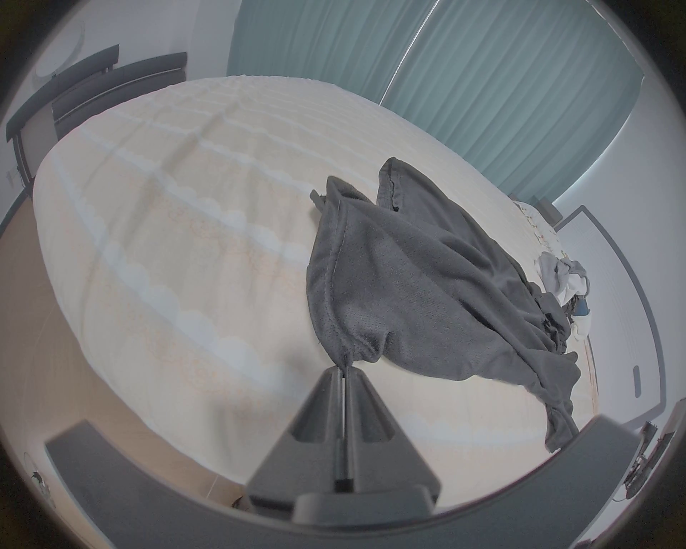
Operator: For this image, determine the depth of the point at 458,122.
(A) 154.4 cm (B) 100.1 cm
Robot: B
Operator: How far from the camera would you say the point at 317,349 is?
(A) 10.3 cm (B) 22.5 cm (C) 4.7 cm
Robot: A
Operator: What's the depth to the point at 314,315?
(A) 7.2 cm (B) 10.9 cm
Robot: B
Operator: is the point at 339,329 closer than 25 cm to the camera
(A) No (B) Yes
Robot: B
